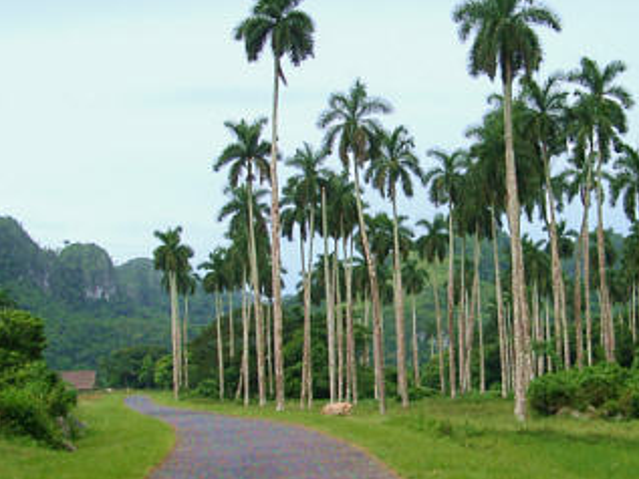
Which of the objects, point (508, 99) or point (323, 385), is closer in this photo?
point (508, 99)

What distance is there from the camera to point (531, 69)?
35241 mm

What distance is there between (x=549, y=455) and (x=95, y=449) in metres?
11.6

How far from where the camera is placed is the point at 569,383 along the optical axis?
1562 inches

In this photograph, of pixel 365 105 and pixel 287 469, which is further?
pixel 365 105

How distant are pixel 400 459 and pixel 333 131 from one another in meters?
32.7

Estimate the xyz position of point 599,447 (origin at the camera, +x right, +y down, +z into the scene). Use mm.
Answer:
(8755, 6517, 24550)

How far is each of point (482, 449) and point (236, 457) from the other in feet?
21.1

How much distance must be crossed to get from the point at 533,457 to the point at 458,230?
34.3 meters

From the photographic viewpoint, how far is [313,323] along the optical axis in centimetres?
7839

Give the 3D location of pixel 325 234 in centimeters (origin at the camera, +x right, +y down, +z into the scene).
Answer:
(46, -29, 5384)

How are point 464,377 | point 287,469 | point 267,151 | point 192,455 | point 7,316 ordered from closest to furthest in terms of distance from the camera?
point 287,469
point 192,455
point 7,316
point 267,151
point 464,377

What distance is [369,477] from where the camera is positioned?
1410cm

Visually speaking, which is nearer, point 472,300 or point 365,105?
point 365,105

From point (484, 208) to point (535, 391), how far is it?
42.5 ft

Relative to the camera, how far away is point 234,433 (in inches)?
1036

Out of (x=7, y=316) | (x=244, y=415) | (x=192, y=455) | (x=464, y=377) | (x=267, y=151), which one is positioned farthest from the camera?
(x=464, y=377)

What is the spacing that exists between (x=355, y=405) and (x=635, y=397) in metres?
17.7

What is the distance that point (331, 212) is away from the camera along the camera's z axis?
5426 centimetres

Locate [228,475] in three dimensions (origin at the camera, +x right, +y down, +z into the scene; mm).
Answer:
(-1651, 4344, 15015)

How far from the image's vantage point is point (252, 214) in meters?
59.9

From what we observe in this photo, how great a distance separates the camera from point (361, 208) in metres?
49.3

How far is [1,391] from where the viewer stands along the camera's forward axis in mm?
22067
